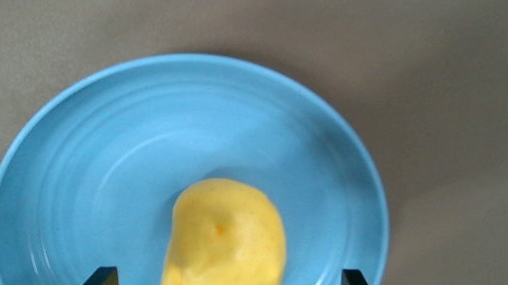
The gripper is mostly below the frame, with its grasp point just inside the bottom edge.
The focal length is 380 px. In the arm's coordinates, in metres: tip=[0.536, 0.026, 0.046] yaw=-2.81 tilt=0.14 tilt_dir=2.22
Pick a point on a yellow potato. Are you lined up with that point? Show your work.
Yellow potato: pixel (227, 253)
Where the gripper would land: (233, 277)
Error right in the picture ≈ -0.002 m
Error up in the picture ≈ 0.009 m
Picture right, in the arm's axes = (cos(yaw), sin(yaw)) = (cos(-2.81), sin(-2.81)) = (-0.946, -0.326)
Picture up, in the arm's axes = (-sin(yaw), cos(yaw)) = (0.326, -0.946)
Move = error right × picture right + error up × picture up = -0.002 × (-0.946, -0.326) + 0.009 × (0.326, -0.946) = (0.005, -0.008) m
New position = tip + move = (0.536, 0.026) + (0.005, -0.008) = (0.541, 0.018) m
Length of the move = √(0.005² + (-0.008)²) = 0.009 m
Lined up (within 0.02 m)? 0.009 < 0.02, so yes
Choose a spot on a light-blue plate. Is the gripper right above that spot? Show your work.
Light-blue plate: pixel (92, 177)
Where the gripper would land: (233, 277)
Error right in the picture ≈ -0.073 m
Error up in the picture ≈ 0.031 m
Picture right, in the arm's axes = (cos(yaw), sin(yaw)) = (cos(-2.81), sin(-2.81)) = (-0.946, -0.326)
Picture up, in the arm's axes = (-sin(yaw), cos(yaw)) = (0.326, -0.946)
Move = error right × picture right + error up × picture up = -0.073 × (-0.946, -0.326) + 0.031 × (0.326, -0.946) = (0.079, -0.006) m
New position = tip + move = (0.536, 0.026) + (0.079, -0.006) = (0.615, 0.020) m
Length of the move = √(0.079² + (-0.006)²) = 0.079 m
Lined up (within 0.02 m)? 0.079 ≥ 0.02, so no
